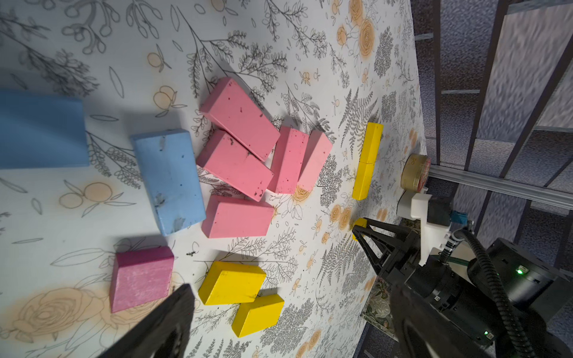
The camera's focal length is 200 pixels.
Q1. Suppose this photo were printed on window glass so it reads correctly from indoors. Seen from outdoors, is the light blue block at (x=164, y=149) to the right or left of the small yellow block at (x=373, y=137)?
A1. Right.

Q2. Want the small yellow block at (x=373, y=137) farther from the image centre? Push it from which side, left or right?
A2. Left.

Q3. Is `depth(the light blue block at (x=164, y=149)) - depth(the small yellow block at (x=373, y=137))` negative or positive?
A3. Negative.

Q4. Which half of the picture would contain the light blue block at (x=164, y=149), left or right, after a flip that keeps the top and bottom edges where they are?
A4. Right.

